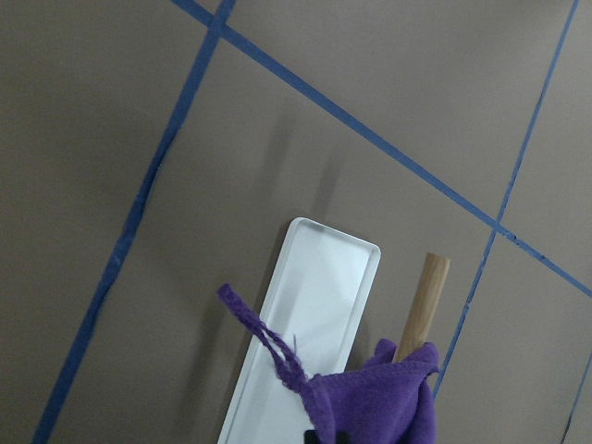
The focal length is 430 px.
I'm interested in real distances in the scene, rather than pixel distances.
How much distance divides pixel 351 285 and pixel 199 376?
162 millimetres

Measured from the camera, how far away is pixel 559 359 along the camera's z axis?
0.68 meters

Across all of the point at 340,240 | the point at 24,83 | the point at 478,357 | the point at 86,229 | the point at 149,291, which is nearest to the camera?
the point at 24,83

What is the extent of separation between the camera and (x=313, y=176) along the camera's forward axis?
37.8cm

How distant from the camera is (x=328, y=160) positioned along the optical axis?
0.39 m

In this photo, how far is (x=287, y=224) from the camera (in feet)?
1.22

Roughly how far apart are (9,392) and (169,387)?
0.11m

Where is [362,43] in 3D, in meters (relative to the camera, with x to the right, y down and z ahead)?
(0.059, -0.161, 0.384)

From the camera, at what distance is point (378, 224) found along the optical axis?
42.9 cm

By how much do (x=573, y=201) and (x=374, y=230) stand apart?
390 mm

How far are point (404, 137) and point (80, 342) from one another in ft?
1.10

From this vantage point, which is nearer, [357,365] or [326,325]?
[326,325]

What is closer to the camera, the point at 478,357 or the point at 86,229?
the point at 86,229

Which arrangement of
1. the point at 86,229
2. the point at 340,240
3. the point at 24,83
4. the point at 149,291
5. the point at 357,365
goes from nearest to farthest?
the point at 24,83, the point at 86,229, the point at 149,291, the point at 340,240, the point at 357,365

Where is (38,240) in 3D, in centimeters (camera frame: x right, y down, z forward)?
(-16.4, 1.0, 27.2)

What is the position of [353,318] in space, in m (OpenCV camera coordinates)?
(0.056, 0.093, 0.423)

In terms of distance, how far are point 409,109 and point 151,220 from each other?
27.1cm

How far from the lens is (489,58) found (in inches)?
18.98

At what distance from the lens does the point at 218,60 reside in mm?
317

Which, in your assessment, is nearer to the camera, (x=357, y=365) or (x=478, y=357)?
(x=357, y=365)

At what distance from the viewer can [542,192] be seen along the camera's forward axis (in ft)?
1.92

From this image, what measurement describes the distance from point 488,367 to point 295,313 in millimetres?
340

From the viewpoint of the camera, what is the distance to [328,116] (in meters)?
0.38
